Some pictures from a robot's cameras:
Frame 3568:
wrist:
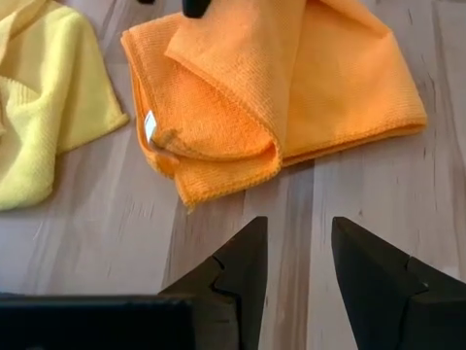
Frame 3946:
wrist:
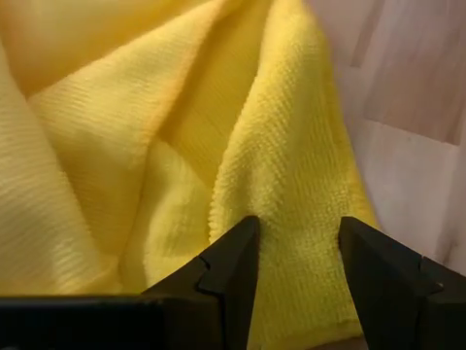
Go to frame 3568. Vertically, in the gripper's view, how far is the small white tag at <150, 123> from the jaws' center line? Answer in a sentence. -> The small white tag at <150, 123> is 20 mm up.
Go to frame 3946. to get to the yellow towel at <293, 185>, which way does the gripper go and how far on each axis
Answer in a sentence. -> I'd say 5 mm to the left, 19 mm up and 2 mm back.
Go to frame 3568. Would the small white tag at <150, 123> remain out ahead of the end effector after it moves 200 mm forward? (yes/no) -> No.
